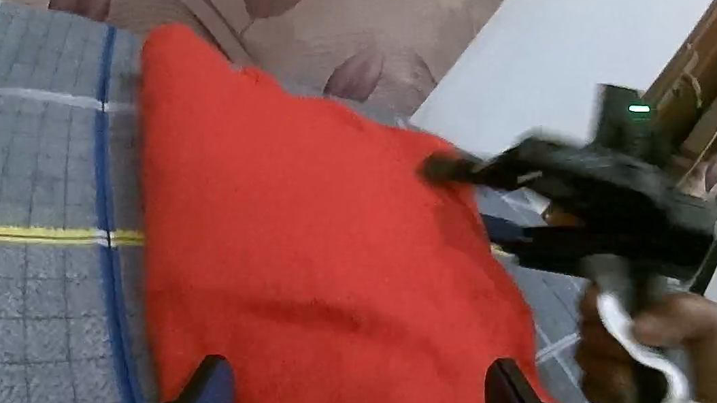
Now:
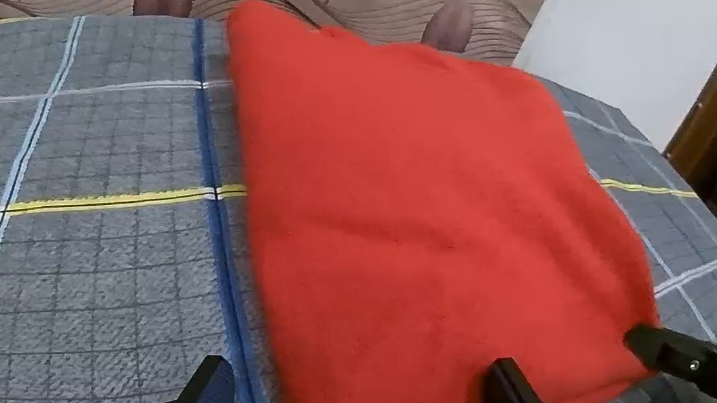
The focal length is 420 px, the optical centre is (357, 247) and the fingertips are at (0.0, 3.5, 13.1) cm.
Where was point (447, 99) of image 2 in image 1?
[358, 167]
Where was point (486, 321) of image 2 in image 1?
out of view
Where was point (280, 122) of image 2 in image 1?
[190, 169]
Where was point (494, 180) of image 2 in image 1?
[405, 263]
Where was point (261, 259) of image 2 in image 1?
[161, 322]
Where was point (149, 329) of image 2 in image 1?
[41, 392]
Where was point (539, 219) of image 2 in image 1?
[442, 309]
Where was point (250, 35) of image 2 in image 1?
[169, 62]
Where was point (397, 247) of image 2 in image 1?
[302, 325]
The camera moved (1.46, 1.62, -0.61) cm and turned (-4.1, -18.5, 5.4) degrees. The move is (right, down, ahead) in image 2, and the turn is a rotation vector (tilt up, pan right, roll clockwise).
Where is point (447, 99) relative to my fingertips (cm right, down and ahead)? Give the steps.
Same point in image 1: (358, 167)
Lens distortion: too large to triangulate
Estimated depth ≈ 21.3 cm
Right of the camera ≈ 4.8 cm
Down from the camera ≈ -8.0 cm
Offset = (right, down, depth) - fingertips = (4.8, -8.0, 21.3) - (0.0, 3.5, 13.1) = (4.8, -11.5, 8.2) cm
Would closing now pinch that exact spot? no
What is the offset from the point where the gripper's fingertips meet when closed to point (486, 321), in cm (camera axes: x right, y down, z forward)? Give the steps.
Same point in image 1: out of view, so can't triangulate
Estimated depth ≈ 13.2 cm
Right of the camera ≈ 4.2 cm
Down from the camera ≈ 2.4 cm
Offset = (right, down, depth) - fingertips = (4.2, 2.4, 13.2) - (0.0, 3.5, 13.1) = (4.2, -1.1, 0.1) cm
Would closing now pinch that exact spot? maybe
